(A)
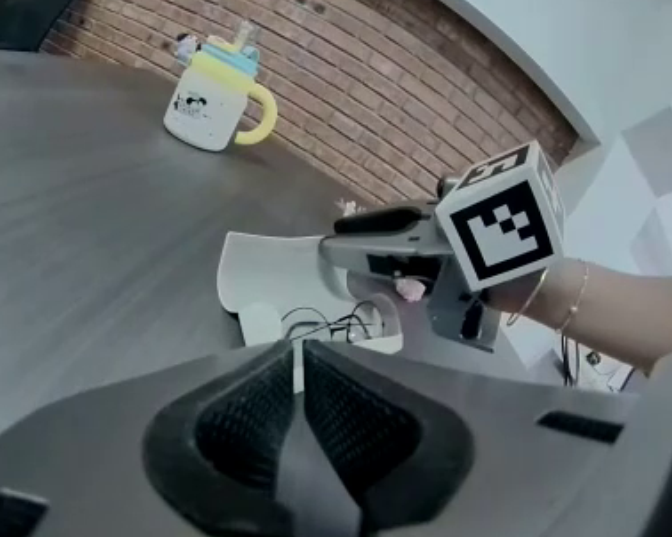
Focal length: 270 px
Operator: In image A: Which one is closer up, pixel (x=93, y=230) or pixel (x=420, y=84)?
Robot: pixel (x=93, y=230)
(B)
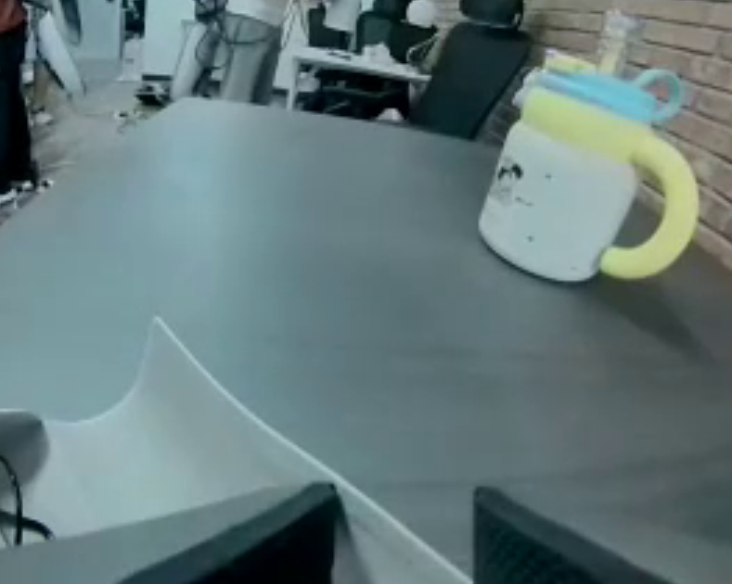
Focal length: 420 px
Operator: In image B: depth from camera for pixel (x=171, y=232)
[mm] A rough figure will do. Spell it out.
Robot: two hundred eighty-two millimetres
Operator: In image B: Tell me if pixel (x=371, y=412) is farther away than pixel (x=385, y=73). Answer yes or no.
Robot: no
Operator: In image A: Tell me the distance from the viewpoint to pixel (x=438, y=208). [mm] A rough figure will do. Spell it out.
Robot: one hundred sixty-four millimetres
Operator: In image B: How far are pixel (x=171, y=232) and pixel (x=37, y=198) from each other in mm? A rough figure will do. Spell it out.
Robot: one hundred thirty-one millimetres
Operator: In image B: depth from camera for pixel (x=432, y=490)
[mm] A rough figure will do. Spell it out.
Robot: one hundred fifty-eight millimetres
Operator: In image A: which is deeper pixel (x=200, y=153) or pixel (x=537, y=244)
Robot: pixel (x=200, y=153)
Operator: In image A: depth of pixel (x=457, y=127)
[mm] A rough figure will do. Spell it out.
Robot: eight hundred thirteen millimetres
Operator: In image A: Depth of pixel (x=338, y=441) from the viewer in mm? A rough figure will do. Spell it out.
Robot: ninety-four millimetres
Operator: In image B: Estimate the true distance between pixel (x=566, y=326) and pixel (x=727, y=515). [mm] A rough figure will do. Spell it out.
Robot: one hundred fifty-five millimetres
